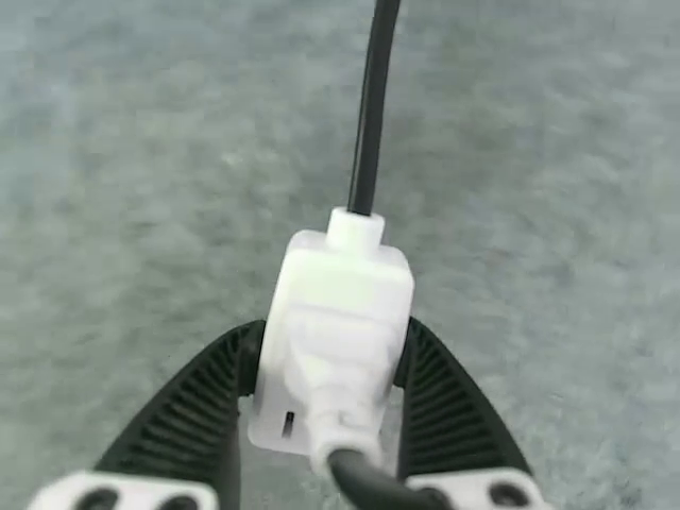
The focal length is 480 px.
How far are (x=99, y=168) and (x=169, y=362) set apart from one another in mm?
81

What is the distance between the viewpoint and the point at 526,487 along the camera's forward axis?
2.94 inches

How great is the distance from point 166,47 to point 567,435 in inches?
9.78

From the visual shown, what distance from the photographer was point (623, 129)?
216mm

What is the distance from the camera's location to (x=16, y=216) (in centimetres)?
18.1

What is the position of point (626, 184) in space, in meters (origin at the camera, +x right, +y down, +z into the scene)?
(0.133, -0.030, 0.221)

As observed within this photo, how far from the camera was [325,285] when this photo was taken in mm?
114

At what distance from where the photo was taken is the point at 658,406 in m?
0.242

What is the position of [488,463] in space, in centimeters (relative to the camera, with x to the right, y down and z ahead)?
(2.6, 3.6, 8.2)

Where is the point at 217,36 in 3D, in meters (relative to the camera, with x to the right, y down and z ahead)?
(-0.045, -0.082, 0.185)

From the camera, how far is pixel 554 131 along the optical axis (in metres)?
0.212

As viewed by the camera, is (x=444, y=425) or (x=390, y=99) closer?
(x=444, y=425)

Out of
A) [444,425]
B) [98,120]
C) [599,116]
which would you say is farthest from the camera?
[599,116]

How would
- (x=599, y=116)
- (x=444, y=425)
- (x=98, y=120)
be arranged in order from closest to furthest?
(x=444, y=425) < (x=98, y=120) < (x=599, y=116)

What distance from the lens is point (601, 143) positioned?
0.708 ft

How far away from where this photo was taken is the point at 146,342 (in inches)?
7.68

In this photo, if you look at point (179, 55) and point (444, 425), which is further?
point (179, 55)

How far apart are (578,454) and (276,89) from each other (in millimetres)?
222

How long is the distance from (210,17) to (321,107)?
53mm

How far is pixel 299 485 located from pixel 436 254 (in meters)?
0.118

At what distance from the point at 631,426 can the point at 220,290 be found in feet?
0.695

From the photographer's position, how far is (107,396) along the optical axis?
195mm

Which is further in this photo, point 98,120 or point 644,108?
point 644,108
